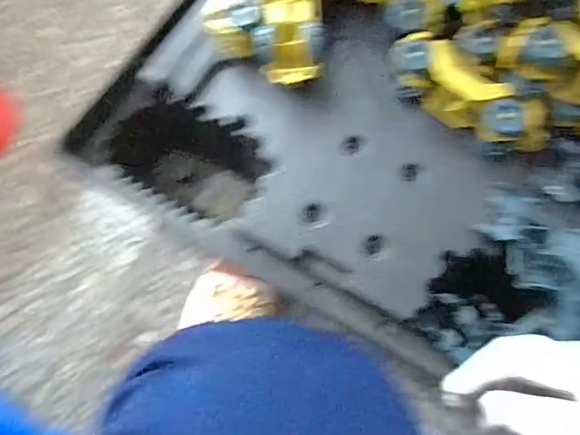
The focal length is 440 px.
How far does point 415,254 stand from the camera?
44.1 cm

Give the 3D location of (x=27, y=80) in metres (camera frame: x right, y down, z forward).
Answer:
(-0.392, -0.213, 0.721)

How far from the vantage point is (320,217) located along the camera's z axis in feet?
1.503

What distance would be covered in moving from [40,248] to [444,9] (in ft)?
1.914

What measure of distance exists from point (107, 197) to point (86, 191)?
0.030 meters

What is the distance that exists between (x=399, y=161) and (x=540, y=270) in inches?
7.05

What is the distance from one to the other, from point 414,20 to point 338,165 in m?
0.183

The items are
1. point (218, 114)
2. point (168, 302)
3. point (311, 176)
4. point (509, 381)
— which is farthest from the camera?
point (168, 302)

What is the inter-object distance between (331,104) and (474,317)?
27.5cm

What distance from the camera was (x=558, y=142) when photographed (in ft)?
1.370

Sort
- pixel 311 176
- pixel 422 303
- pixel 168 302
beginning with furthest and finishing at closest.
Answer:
1. pixel 168 302
2. pixel 311 176
3. pixel 422 303

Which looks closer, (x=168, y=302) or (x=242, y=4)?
(x=242, y=4)

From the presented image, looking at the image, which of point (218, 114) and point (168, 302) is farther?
point (168, 302)

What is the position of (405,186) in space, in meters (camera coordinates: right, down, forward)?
(0.125, -0.033, 0.462)

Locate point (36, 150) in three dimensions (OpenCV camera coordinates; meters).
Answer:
(-0.339, -0.097, 0.658)

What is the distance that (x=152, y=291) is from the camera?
23.79 inches

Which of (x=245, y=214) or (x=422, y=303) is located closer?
(x=422, y=303)

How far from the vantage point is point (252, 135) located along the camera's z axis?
0.500m

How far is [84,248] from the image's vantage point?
62.8cm

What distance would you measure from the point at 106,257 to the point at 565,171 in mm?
559

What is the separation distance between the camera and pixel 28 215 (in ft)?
2.133

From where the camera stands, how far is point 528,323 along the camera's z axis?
0.412m

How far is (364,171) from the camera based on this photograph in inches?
18.43
